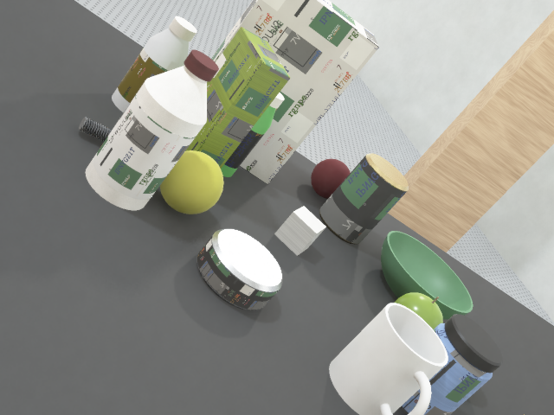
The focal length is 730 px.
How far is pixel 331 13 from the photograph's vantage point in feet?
2.871

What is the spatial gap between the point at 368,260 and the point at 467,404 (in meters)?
0.236

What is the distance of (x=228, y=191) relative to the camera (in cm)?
88.8

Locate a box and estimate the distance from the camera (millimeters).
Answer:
[239,94], 770 millimeters

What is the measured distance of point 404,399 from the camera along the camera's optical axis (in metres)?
0.696

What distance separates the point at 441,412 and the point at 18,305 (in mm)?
435

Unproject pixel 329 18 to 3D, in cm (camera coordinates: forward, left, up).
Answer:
(87.8, -6.3, 22.7)

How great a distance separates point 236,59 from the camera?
2.611 feet

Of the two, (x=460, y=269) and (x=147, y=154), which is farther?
(x=460, y=269)

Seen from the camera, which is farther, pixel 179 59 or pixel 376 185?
pixel 376 185

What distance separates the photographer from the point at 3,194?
60.9cm

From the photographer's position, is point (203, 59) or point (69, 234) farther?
point (203, 59)

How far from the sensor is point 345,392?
27.40 inches

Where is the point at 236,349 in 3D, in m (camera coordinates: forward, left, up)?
(0.650, 0.036, -0.127)

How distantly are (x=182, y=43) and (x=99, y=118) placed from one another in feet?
0.425

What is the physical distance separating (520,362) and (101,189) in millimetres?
691

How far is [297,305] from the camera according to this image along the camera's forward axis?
781 millimetres

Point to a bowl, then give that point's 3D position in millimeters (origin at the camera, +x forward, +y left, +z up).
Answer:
(423, 273), at (1042, -209, -94)

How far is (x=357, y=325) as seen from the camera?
32.81 inches

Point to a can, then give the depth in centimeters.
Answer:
(363, 199), 96.8 centimeters
